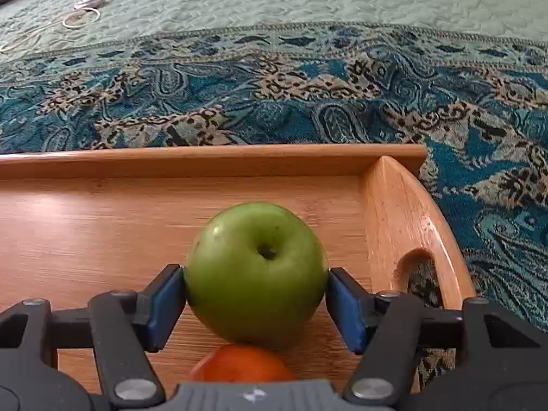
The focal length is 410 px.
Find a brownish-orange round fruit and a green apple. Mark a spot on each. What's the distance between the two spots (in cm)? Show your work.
Brownish-orange round fruit: pixel (232, 362), depth ≈ 12.4 cm
Green apple: pixel (256, 266), depth ≈ 12.3 cm
Offset in the image plane ≈ 3.5 cm
Depth offset = 12.4 - 12.3 = 0.1 cm
Total distance = √(offset in the image plane² + depth offset²) = √(3.5² + 0.1²) = 3.5 cm
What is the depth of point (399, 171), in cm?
21.1
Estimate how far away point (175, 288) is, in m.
0.121
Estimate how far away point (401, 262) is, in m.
0.178
